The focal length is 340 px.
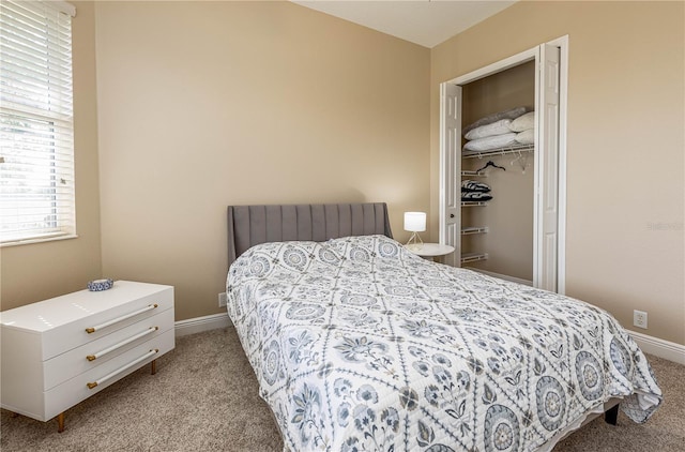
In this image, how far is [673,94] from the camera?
90.4 inches

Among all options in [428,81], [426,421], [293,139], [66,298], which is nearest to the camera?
[426,421]

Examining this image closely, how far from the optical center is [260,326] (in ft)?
5.94

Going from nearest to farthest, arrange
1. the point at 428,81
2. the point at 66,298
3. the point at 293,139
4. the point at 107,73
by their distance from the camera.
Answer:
1. the point at 66,298
2. the point at 107,73
3. the point at 293,139
4. the point at 428,81

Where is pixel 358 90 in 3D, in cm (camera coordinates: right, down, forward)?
(17, -147, 368)

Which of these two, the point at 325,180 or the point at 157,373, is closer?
the point at 157,373

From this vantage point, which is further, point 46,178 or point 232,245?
point 232,245

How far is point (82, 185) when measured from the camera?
2404 millimetres

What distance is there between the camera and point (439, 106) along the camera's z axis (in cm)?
406

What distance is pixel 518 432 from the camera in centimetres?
123

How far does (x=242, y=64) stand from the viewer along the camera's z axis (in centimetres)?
302

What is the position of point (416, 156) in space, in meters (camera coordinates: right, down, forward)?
(0.91, -0.84, 4.15)

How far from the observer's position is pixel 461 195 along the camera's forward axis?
423 cm

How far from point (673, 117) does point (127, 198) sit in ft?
12.9

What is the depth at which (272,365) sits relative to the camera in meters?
1.51

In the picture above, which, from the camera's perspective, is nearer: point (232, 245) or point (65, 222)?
point (65, 222)

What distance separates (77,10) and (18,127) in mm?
954

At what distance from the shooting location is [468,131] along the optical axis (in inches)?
167

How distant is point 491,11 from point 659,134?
1.95m

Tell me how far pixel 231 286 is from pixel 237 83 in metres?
1.77

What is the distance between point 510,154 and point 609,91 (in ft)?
4.96

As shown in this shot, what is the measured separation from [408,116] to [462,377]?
3.44 m

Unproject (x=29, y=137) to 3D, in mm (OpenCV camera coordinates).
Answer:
(-1954, -551, 2119)
